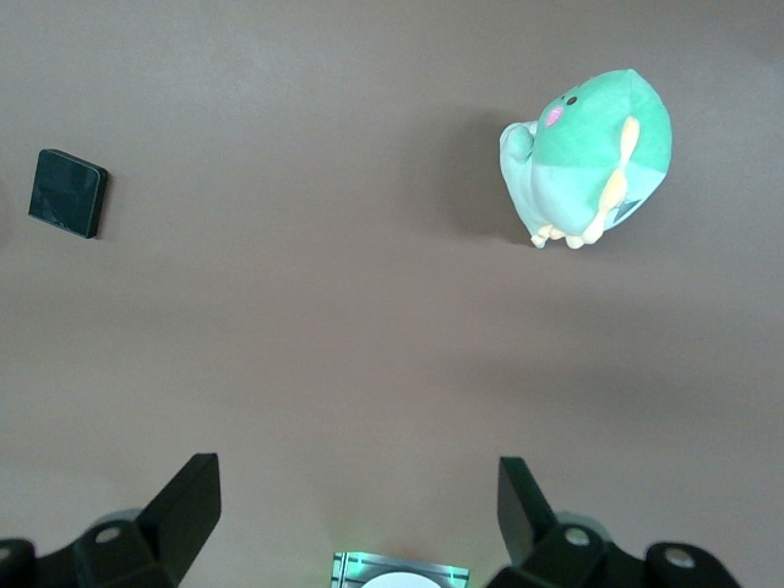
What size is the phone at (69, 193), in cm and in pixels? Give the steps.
Physical span ≈ 7.9 cm
Endpoints: (33, 185), (104, 201)
Span in pixels = √((104 − 33)² + (201 − 185)²) = 73 px
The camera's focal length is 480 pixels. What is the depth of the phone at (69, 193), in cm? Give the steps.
Distance from the camera = focal length × physical span ÷ span in pixels = 480 × 7.9 ÷ 73 = 51.9 cm
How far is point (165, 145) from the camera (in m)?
0.536
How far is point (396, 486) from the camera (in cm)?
63.2
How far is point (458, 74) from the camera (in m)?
0.501
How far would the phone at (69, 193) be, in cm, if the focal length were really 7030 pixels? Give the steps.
Distance from the camera = focal length × physical span ÷ span in pixels = 7030 × 7.9 ÷ 73 = 760.8 cm
